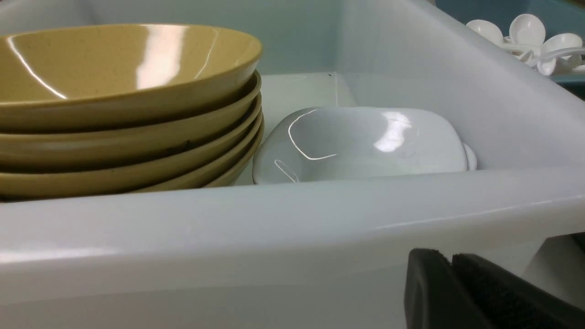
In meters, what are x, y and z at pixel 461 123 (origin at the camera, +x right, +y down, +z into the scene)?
(0.107, -0.030, 0.266)

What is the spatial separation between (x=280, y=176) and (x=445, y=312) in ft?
0.616

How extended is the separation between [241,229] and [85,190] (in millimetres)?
112

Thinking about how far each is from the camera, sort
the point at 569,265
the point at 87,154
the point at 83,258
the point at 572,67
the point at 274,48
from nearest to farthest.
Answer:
the point at 83,258 → the point at 87,154 → the point at 569,265 → the point at 572,67 → the point at 274,48

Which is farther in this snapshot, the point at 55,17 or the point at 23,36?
the point at 55,17

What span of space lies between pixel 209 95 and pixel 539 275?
0.818 feet

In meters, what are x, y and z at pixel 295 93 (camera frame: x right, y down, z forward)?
(0.001, -0.100, 0.546)

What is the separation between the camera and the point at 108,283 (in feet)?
0.402

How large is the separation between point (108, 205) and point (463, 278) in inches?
4.25

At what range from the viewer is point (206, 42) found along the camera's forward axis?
0.341m

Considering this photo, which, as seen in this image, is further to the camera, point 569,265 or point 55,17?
point 55,17

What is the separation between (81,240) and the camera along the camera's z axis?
0.406ft

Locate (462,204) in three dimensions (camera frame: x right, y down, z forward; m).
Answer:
(0.054, 0.011, 0.133)

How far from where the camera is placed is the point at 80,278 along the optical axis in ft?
0.394

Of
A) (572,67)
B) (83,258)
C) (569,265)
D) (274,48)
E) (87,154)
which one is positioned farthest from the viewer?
(274,48)

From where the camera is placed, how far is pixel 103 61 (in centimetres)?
34.7

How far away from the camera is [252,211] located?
0.132m

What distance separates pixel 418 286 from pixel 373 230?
26mm

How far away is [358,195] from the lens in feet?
0.450

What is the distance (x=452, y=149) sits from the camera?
253mm

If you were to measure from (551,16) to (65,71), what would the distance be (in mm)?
578

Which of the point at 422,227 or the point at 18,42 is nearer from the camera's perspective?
the point at 422,227

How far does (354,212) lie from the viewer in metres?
0.131
